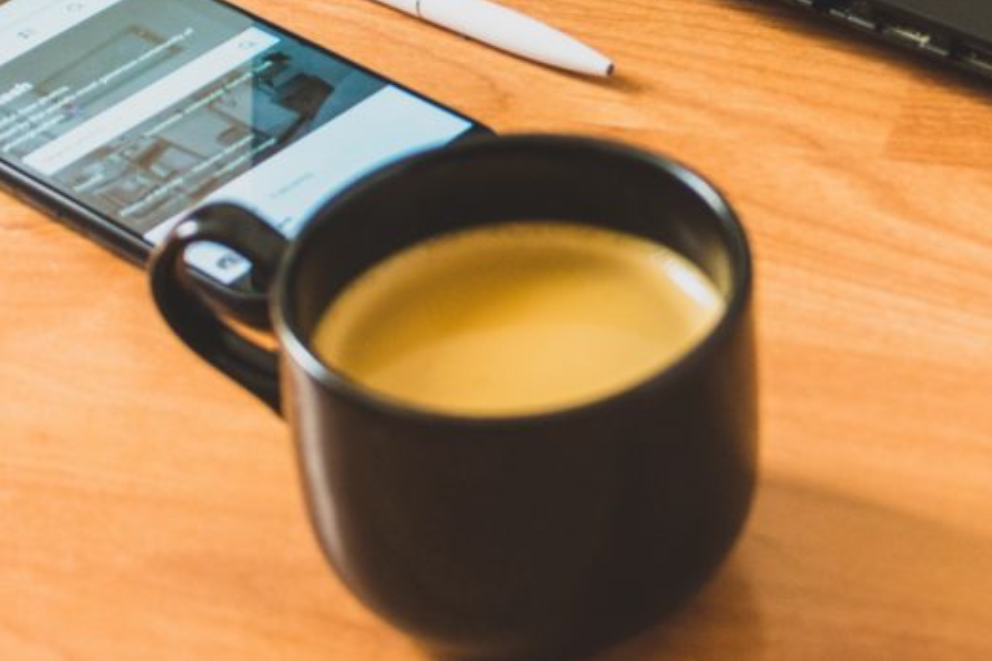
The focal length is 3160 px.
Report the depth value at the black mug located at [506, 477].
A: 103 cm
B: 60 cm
B
